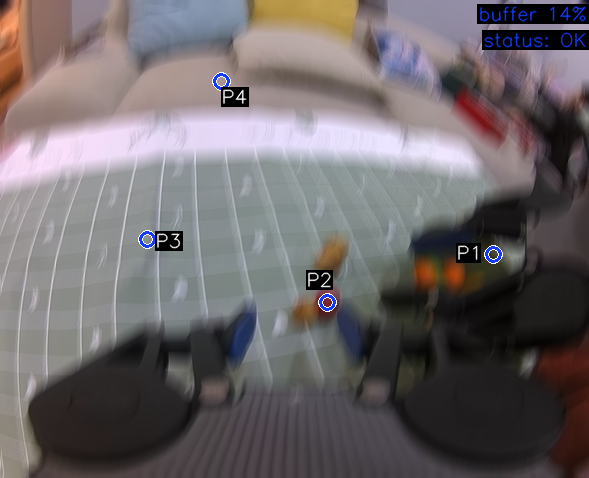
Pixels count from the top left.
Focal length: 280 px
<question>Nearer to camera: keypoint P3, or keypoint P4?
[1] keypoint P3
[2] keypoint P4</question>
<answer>1</answer>
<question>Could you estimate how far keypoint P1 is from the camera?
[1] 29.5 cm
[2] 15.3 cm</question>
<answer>1</answer>
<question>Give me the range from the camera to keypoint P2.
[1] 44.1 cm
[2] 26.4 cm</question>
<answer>2</answer>
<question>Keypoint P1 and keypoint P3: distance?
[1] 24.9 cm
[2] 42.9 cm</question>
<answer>2</answer>
